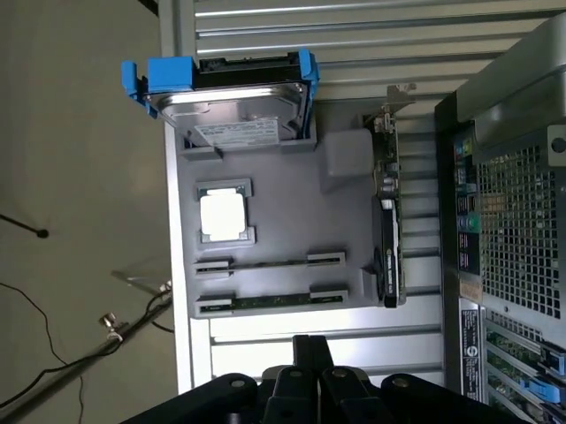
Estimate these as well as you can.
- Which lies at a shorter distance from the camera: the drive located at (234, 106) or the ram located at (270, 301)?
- the drive
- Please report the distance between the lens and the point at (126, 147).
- 122.4 cm
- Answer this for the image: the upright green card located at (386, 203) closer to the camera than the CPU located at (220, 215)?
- yes
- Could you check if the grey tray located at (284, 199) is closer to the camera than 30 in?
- yes
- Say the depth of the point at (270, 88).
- 20.8 cm
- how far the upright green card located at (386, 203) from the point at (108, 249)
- 117.4 cm
